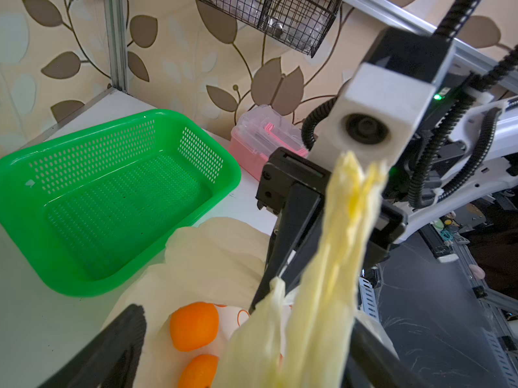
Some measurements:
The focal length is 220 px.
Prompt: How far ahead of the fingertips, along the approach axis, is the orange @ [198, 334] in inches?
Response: 4.9 inches

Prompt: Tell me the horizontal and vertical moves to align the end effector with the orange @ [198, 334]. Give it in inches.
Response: left: 2.1 inches, then down: 8.4 inches

